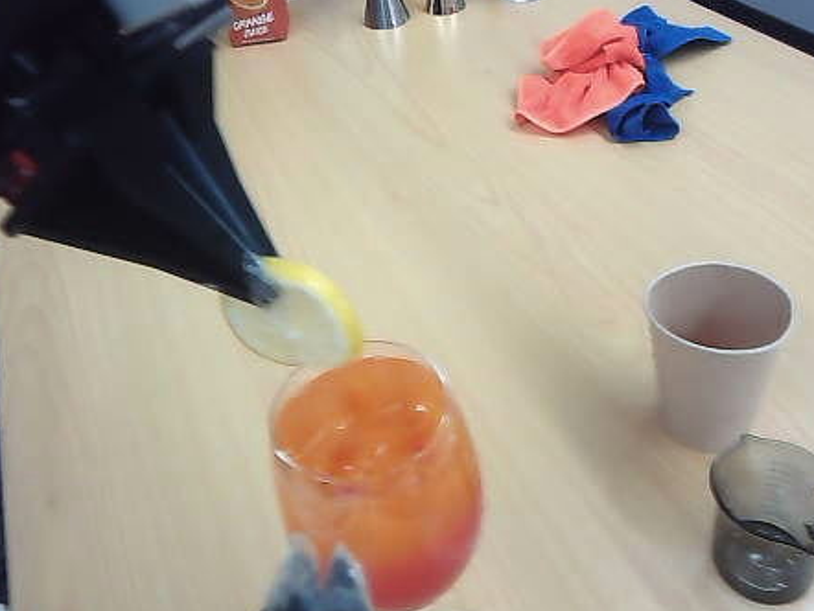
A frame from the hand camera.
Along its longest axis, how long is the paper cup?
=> 10.6 centimetres
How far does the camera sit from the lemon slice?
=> 28.8 centimetres
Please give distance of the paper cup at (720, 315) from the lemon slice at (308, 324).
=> 29.8 centimetres
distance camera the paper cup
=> 49.1 centimetres
